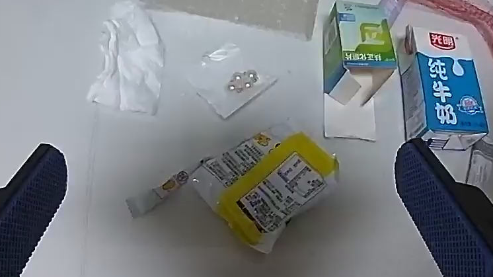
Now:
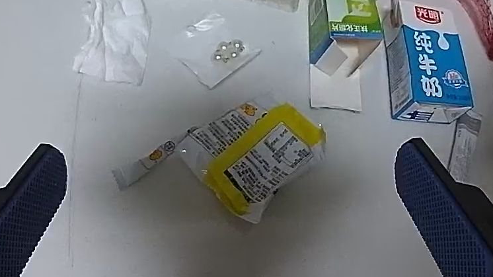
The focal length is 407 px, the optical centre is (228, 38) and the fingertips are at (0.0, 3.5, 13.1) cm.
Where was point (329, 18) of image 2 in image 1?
[342, 47]
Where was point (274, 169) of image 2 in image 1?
[287, 199]
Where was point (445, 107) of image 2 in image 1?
[460, 134]
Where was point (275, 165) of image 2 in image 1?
[288, 195]
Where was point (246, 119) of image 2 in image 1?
[259, 150]
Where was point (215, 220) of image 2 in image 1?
[228, 249]
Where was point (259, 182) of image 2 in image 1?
[271, 212]
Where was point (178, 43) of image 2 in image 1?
[193, 73]
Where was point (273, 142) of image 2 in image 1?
[287, 172]
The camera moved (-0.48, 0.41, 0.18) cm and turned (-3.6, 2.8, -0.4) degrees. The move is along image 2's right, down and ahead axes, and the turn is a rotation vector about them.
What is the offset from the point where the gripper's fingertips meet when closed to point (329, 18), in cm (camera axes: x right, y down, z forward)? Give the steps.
Match in image 1: (342, 47)
Lens distortion: small
Corrected for the turn = (342, 47) rotated by (3.6, -2.8, 0.4) degrees = (321, 22)
Disparity in x = 321 - 329 = -8 px, too small to triangulate
Depth by eye ≈ 33.7 cm
Right of the camera = (x - centre x) · depth / focal length = (329 - 228) · 33.7 / 407 = 8.4 cm
Down from the camera = (y - centre y) · depth / focal length = (18 - 38) · 33.7 / 407 = -1.7 cm
From the fingertips = (right, down, depth) - fingertips = (8.4, -1.7, 33.7) - (0.0, 3.5, 13.1) = (8.4, -5.2, 20.6) cm
If I closed now, would that point be between the fingertips? no
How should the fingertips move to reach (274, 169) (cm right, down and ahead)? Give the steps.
Match in image 1: (287, 199)
Lens distortion: too large to triangulate
Depth by eye ≈ 29.4 cm
Right of the camera ≈ 3.4 cm
Down from the camera ≈ 9.9 cm
From the fingertips = (right, down, depth) - fingertips = (3.4, 9.9, 29.4) - (0.0, 3.5, 13.1) = (3.4, 6.4, 16.3) cm
If I closed now, would that point be between the fingertips? no
